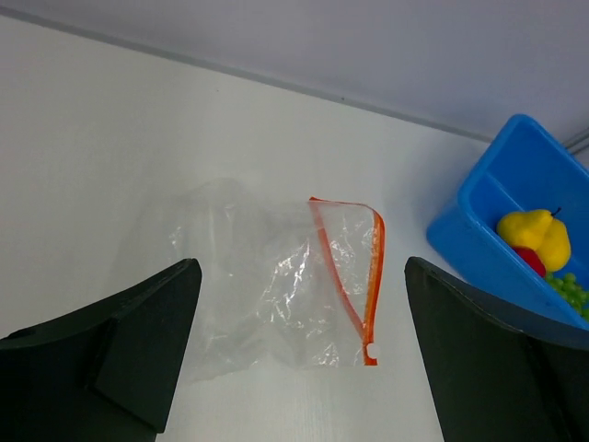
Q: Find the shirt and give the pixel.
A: No shirt in view, so I can't say.
